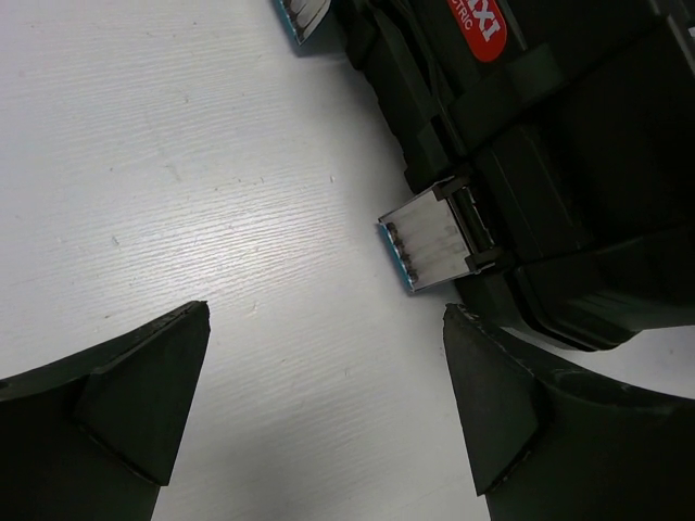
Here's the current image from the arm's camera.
est. distance the point at 396,296 to the point at 403,28 (mm)	191
measured depth of the point at 357,110 (mm)	362
the point at 518,254 → the point at 294,233 length (mm)	162
distance camera to the point at 396,296 (mm)	344
